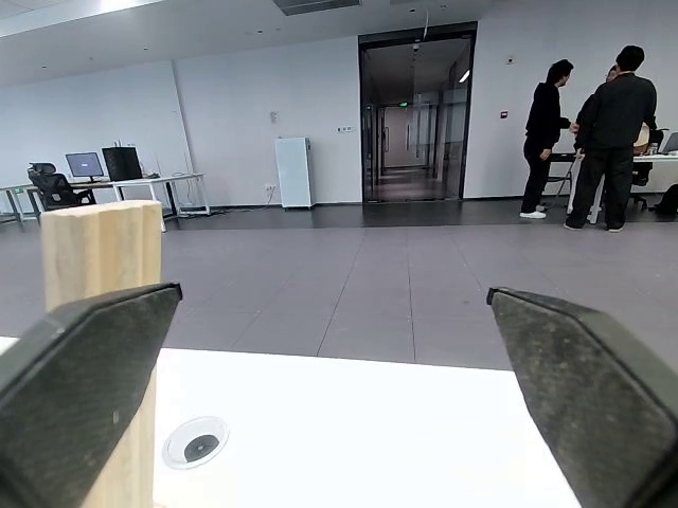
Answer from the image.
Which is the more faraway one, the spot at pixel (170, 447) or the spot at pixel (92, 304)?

The spot at pixel (170, 447)

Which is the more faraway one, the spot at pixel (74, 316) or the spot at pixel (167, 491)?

The spot at pixel (167, 491)

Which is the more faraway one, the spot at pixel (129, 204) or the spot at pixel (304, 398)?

The spot at pixel (304, 398)

